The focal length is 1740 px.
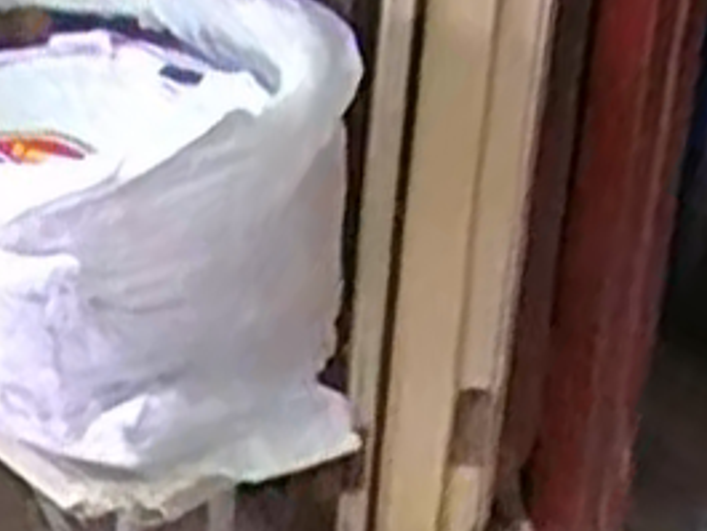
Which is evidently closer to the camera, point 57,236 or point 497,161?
point 57,236

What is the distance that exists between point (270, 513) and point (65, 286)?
630mm

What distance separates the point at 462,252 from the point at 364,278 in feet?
0.467

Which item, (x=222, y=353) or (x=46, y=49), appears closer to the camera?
(x=222, y=353)

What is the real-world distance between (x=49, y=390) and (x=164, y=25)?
1.289ft

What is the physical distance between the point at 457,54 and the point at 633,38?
0.508ft

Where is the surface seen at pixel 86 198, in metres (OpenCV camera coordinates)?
(-0.190, -0.047, 1.233)

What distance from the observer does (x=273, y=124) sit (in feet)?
4.372

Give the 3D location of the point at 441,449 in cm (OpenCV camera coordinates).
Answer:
(8.4, 17.7, 170.5)

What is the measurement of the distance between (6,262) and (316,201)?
10.33 inches

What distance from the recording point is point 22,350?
1.250m

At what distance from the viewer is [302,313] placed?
4.455ft

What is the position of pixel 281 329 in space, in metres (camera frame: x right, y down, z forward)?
(-0.055, 0.049, 1.325)

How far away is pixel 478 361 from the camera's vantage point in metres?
1.666

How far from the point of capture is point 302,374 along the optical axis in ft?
4.387

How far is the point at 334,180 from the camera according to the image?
4.538 ft

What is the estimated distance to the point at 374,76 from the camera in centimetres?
142.7

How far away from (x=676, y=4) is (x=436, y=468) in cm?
52.7

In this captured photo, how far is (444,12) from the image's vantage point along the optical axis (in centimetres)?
145.8

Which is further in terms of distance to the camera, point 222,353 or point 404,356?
point 404,356

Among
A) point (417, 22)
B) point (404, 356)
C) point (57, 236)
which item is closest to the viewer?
point (57, 236)

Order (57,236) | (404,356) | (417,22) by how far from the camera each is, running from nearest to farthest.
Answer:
1. (57,236)
2. (417,22)
3. (404,356)

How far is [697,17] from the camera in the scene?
140.6cm
